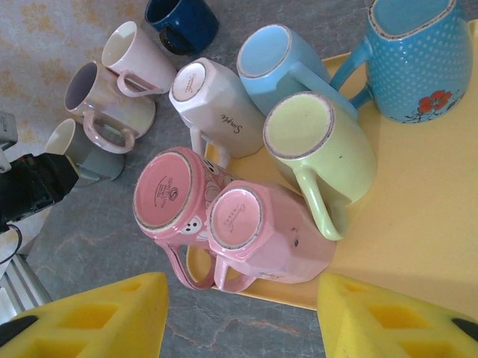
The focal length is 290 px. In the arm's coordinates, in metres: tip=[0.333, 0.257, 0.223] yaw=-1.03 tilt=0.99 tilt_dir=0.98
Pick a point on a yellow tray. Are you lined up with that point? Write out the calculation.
Yellow tray: at (419, 224)
Where the gripper would land if lowered straight down: (370, 295)
Error right in the image ≈ 0.049 m
Error up in the image ≈ 0.056 m
Image right, in the arm's axes = (cos(yaw), sin(yaw)) = (cos(-1.03), sin(-1.03)) = (0.515, -0.857)
Image up, in the arm's axes = (-sin(yaw), cos(yaw)) = (0.857, 0.515)
Move = error right × image right + error up × image up = 0.049 × (0.515, -0.857) + 0.056 × (0.857, 0.515) = (0.073, -0.013) m
New position = tip + move = (0.333, 0.257) + (0.073, -0.013) = (0.406, 0.244) m
Distance to move = √(0.073² + (-0.013)²) = 0.074 m
Lined up (within 0.02 m)? 0.074 ≥ 0.02, so no
